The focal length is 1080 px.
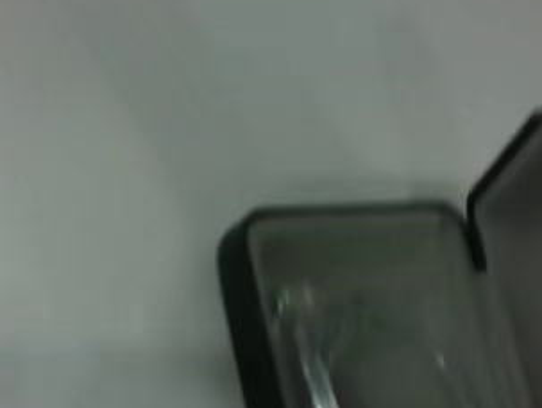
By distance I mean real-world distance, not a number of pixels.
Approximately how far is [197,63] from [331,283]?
0.065 metres

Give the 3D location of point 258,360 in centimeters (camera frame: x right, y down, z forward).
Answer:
(-0.3, 3.5, 24.1)

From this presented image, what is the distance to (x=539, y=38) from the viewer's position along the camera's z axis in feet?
1.073

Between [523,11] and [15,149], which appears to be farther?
[523,11]

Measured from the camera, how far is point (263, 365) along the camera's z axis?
0.240 metres

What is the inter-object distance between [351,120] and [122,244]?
74 mm

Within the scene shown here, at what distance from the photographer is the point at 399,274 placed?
0.262 metres

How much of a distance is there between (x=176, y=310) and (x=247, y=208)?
3.3 centimetres

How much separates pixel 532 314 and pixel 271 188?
69 mm

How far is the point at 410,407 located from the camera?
251 mm

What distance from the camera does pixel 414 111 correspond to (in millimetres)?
295

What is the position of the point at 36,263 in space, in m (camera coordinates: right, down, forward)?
(-0.051, 0.013, 0.235)

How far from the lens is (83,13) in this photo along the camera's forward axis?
262 millimetres

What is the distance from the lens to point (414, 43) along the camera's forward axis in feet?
0.999

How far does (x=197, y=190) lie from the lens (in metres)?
0.258

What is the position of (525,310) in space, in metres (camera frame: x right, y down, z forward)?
(0.057, 0.024, 0.247)

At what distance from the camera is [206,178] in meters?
0.261

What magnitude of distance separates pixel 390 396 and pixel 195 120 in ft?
0.266

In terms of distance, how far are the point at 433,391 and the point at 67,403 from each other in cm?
8.6
